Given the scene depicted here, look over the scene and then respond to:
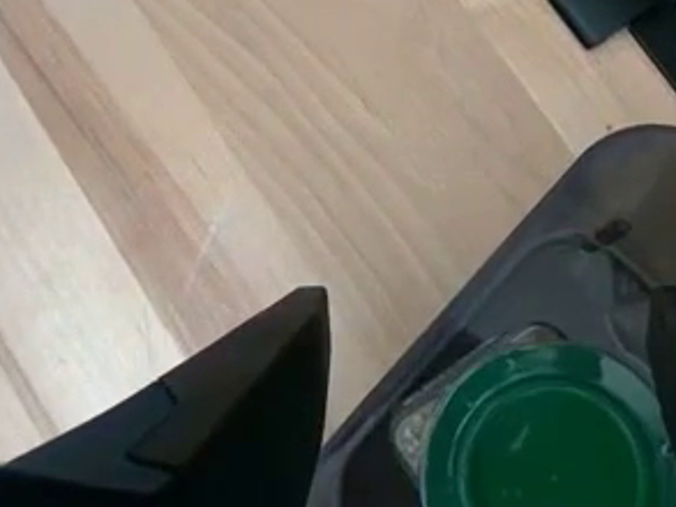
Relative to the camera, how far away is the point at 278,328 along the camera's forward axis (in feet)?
0.298

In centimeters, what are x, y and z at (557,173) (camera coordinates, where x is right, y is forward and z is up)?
(7.3, 24.3, 2.7)

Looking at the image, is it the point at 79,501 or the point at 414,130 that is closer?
the point at 79,501

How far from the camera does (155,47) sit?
25.2 cm

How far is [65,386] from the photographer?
23.6cm

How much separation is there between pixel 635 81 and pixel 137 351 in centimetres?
18.6

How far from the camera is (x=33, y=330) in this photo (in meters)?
0.239

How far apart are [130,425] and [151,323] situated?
0.174 metres

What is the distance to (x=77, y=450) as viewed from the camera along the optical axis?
65 millimetres

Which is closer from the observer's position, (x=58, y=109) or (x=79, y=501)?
(x=79, y=501)

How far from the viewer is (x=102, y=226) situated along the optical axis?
0.243 metres

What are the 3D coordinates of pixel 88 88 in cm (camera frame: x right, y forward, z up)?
(-8.1, 25.0, 5.4)

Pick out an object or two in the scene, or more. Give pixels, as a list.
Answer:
- small round green-lidded jar (557, 468)

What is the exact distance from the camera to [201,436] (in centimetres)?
6.6

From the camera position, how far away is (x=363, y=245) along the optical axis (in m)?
0.240

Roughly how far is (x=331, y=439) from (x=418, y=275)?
0.056 m
